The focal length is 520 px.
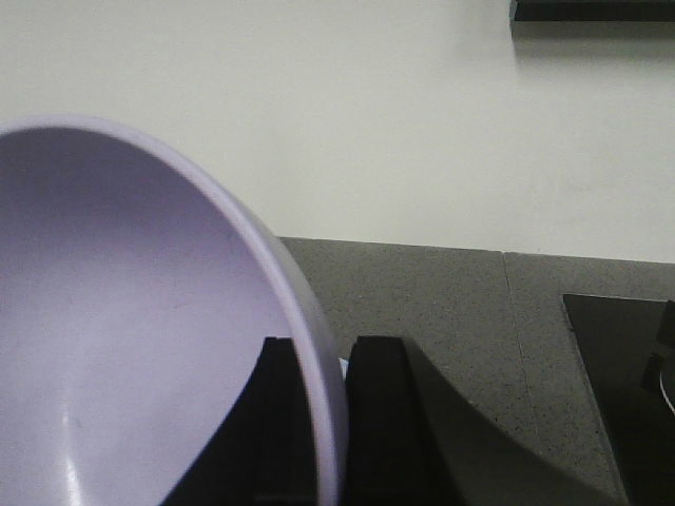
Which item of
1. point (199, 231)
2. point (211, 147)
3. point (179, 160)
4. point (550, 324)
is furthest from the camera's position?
point (211, 147)

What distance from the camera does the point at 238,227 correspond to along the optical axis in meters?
0.09

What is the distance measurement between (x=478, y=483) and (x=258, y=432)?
3.4cm

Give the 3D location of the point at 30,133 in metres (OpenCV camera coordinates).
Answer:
(-0.065, -0.021, 0.112)

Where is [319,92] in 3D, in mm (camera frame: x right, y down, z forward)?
(-24, -185, 686)

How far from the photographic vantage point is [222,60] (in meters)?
0.69

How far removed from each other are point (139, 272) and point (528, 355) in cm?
47.7

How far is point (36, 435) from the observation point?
154 millimetres

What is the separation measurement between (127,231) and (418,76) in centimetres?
56.5

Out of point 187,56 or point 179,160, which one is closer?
point 179,160

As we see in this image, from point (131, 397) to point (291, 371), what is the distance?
8.3 cm

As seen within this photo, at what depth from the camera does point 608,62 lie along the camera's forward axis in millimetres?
603

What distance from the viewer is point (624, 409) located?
0.47 meters

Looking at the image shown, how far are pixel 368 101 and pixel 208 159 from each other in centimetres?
25.0

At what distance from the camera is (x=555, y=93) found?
2.062 feet

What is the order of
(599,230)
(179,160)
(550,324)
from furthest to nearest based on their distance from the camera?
(599,230) → (550,324) → (179,160)

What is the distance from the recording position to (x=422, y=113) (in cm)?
67.1

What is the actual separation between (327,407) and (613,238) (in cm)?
70.9

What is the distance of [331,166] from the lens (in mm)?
727

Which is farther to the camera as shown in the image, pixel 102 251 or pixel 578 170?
pixel 578 170

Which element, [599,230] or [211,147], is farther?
[211,147]

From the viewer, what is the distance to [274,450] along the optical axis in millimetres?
78

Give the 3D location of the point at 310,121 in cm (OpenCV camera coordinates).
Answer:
(-3.6, -15.0, 70.5)
